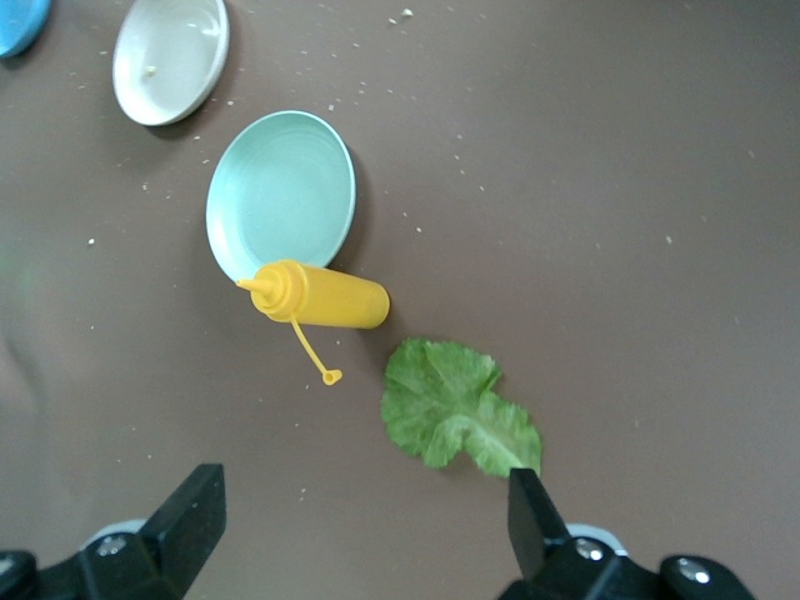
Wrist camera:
To reach the yellow squeeze bottle, what x, y, z offset in millimetres should be added to the fingertip position? Axes are the camera's: x right, y down, z forward.
Answer: (-68, -66, 184)
Along the camera axes (x right, y down, z forward), how far is the lettuce from the camera in each direction? Give signed values in millimetres.
Answer: (36, 98, 432)
